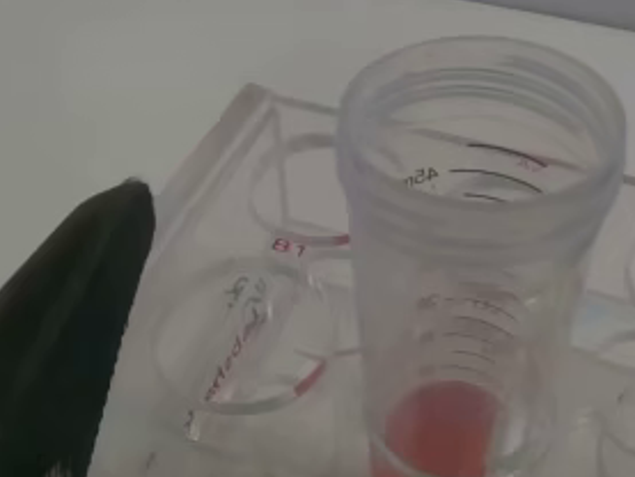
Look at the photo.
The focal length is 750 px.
What depth would a depth sensor at the camera report for the spot at (159, 37), in centimeters? Round it. Number only. -> 31
which one is more distant the spot at (83, 76) or the rack @ (253, 400) -> spot at (83, 76)
Is the spot at (228, 296) nearer to the camera than the spot at (189, 464), or the other way round? -> spot at (189, 464)
What depth does the camera see the spot at (157, 88) at, in centimeters? Round it. Number only. -> 29
